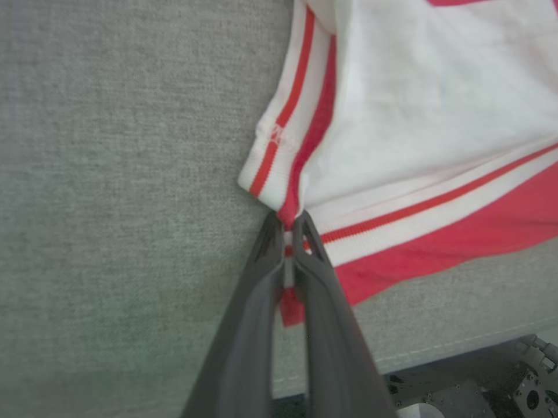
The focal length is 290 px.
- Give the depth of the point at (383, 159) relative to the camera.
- Roughly 10.4 centimeters.
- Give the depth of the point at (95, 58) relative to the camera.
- Roughly 8.2 centimeters.
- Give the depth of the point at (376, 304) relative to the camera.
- Roughly 11.6 centimeters.
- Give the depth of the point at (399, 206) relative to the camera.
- Roughly 11.2 centimeters.
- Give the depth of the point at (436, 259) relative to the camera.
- Roughly 11.9 centimeters.
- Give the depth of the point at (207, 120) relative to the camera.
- Roughly 9.0 centimeters.
